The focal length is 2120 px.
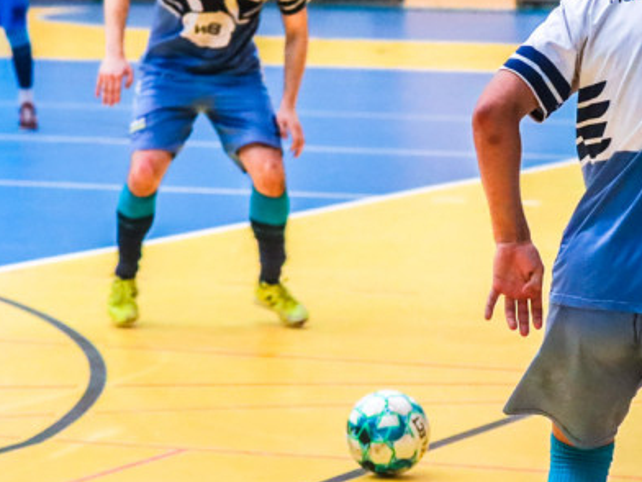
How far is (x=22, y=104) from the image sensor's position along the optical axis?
15553mm

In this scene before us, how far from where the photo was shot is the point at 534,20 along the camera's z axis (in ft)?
95.3

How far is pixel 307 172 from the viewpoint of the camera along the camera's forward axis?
13337mm

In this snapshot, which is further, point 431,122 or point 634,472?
point 431,122

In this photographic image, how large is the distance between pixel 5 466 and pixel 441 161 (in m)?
7.97

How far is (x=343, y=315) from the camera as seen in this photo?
8689 mm

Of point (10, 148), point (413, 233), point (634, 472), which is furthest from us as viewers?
point (10, 148)

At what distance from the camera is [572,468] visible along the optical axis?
424 centimetres

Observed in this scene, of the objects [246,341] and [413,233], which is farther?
[413,233]

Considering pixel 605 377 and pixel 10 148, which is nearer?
pixel 605 377

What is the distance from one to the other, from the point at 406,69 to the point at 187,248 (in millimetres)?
10535

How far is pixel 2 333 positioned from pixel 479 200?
14.5 feet

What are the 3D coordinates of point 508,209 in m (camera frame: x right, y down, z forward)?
(0.35, -0.06, 4.02)

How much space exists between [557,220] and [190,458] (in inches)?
207

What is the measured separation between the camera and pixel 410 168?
1353 centimetres

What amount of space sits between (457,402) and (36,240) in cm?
391

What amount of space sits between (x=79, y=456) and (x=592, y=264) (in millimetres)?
2567

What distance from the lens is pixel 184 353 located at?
7.90 metres

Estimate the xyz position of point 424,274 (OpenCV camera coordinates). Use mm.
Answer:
(471, 152, 9626)

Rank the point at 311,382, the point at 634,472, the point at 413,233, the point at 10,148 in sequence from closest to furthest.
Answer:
the point at 634,472 → the point at 311,382 → the point at 413,233 → the point at 10,148

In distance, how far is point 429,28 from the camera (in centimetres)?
2660

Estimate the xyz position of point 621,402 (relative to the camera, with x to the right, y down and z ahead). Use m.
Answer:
(0.59, 0.32, 4.18)

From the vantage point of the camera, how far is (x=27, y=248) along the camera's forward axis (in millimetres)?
10259
